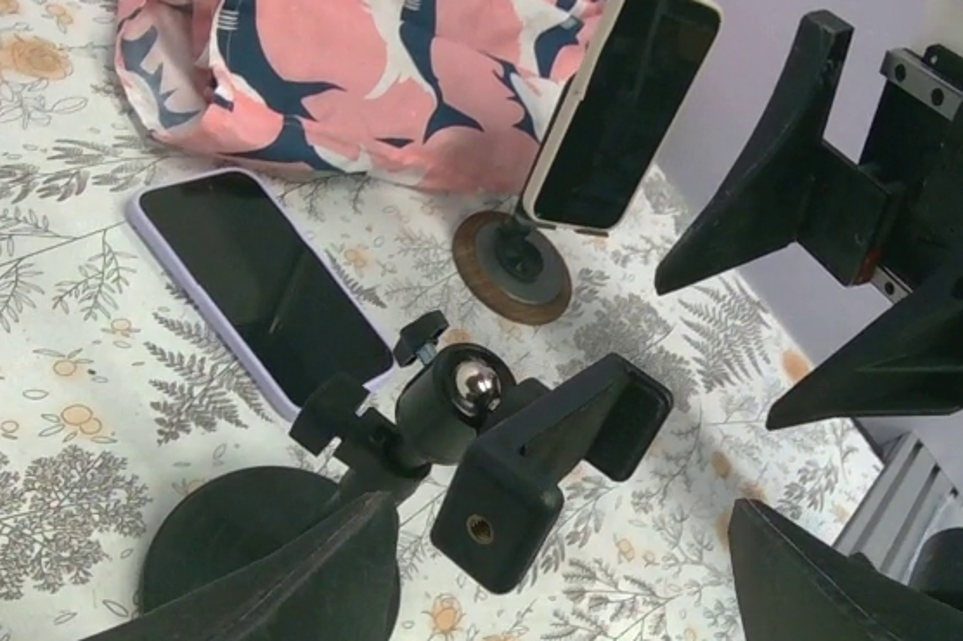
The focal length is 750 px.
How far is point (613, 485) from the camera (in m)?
0.493
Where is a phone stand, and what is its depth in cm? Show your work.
Location: (510, 262)
Endpoints: (465, 220), (561, 316)
Span in pixels = √((561 - 465)² + (316 - 220)²) = 136 px
Real span ≈ 9.4 cm
Depth = focal length · real span / span in pixels = 750 · 9.4 / 136 = 51.8 cm
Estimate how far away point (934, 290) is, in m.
0.251
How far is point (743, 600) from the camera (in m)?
0.143
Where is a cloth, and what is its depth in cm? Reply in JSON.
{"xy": [387, 85], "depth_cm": 47.1}
